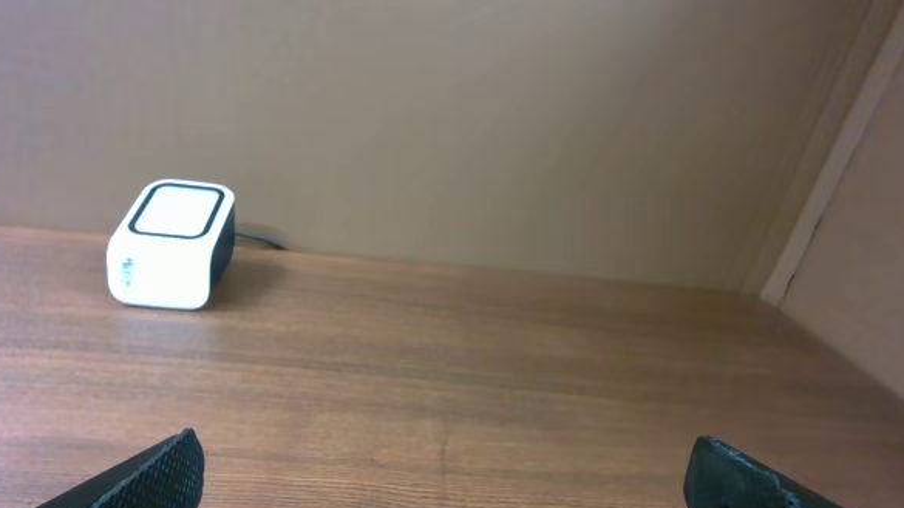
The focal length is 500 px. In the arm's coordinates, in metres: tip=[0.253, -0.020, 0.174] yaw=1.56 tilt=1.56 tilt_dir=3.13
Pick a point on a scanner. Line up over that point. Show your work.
Scanner: at (172, 246)
Going straight down, the gripper lands: below the image
Gap right in the image ≈ -0.234 m
Gap up in the image ≈ 0.347 m
Image right, in the arm's axes = (cos(yaw), sin(yaw)) = (cos(1.56), sin(1.56)) = (0.011, 1.000)
Image up, in the arm's axes = (-sin(yaw), cos(yaw)) = (-1.000, 0.011)
Move = gap right × image right + gap up × image up = -0.234 × (0.011, 1.000) + 0.347 × (-1.000, 0.011) = (-0.350, -0.230) m
Target = tip + move = (0.253, -0.020) + (-0.350, -0.230) = (-0.097, -0.250) m
Length of the move = √((-0.350)² + (-0.230)²) = 0.419 m
Lined up before the move (within 0.02 m)? 0.419 ≥ 0.02, so no
